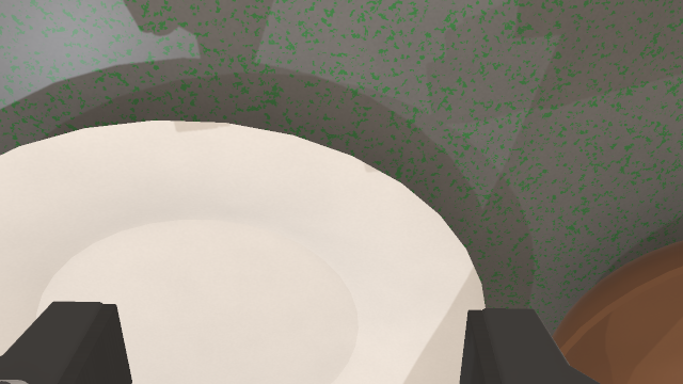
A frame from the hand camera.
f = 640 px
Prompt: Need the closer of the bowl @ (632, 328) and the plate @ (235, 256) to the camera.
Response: The plate is closer to the camera.

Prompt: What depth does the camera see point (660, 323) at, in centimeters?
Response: Roughly 22 cm from the viewpoint.

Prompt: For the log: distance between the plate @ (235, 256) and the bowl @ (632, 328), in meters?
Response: About 0.14 m.

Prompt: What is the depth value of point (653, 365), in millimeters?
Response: Maybe 231 mm.

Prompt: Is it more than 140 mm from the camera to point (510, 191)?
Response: yes

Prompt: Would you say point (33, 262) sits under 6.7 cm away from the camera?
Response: no

